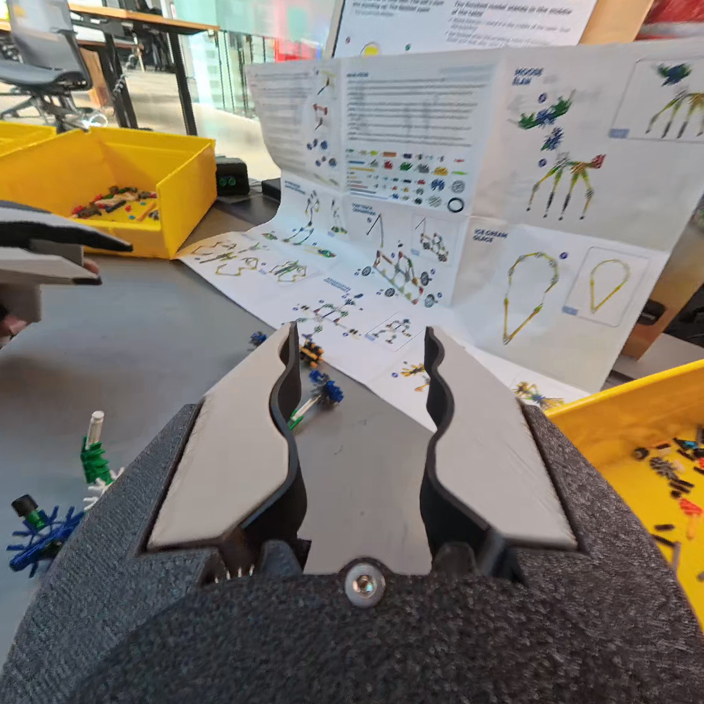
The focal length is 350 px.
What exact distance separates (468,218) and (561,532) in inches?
15.18

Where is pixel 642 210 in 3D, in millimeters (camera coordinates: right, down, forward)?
(259, -125, 301)

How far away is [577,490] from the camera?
0.068 m

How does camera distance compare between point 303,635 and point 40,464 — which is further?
point 40,464

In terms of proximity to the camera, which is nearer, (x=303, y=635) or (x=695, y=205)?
(x=303, y=635)

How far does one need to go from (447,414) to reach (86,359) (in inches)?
15.14

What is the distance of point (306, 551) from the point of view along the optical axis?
22.7 cm

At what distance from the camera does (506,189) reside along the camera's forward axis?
0.361m

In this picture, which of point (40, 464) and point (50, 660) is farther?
point (40, 464)

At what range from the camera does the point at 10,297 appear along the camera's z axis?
264mm

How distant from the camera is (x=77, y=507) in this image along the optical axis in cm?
24.0

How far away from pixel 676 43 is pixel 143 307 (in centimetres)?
54.5

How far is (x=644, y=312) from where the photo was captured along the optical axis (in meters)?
0.387

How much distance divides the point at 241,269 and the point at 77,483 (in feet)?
1.090

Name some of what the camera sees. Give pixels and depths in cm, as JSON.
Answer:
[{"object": "small blue build", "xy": [325, 391], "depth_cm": 31.2}, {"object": "larger build", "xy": [46, 543], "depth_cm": 20.5}]

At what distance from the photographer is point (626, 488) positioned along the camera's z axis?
276 millimetres

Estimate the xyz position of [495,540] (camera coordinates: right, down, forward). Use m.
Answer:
(0.026, 0.034, 0.060)

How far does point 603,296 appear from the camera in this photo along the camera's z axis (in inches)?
12.96
